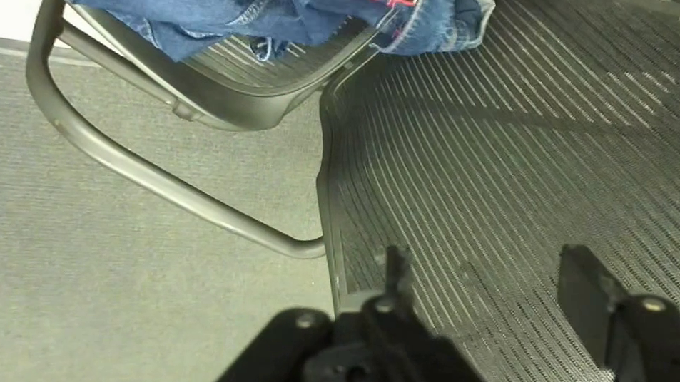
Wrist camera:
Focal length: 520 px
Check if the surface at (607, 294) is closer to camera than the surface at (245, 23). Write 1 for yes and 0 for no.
1
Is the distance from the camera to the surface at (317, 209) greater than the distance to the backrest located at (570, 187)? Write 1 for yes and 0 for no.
1
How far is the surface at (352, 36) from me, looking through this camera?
725 mm
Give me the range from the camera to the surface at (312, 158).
1371 mm
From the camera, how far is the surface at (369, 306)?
123 mm
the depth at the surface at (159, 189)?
599 mm
